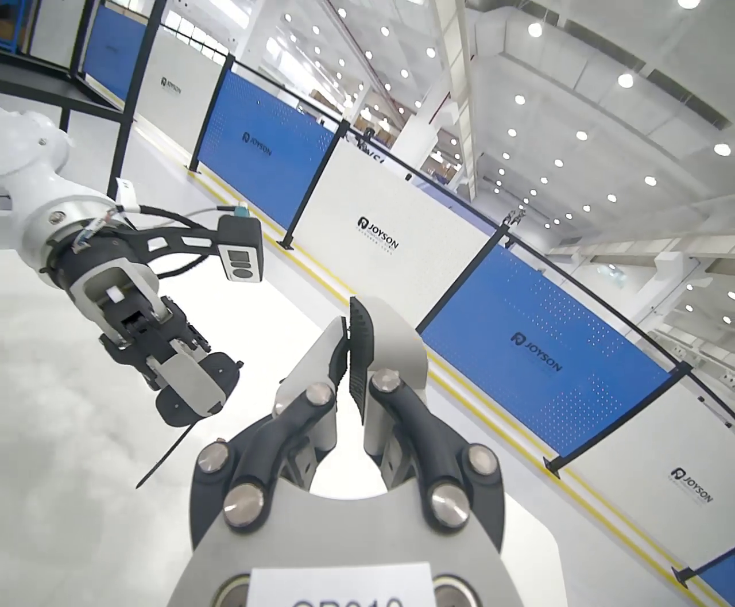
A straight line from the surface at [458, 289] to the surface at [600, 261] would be 5.97 metres long.
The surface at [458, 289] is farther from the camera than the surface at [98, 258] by 1.45 metres.
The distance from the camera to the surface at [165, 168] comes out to 2.01 metres.
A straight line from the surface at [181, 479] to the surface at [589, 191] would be 7.18 metres long.
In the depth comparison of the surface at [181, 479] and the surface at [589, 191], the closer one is the surface at [181, 479].
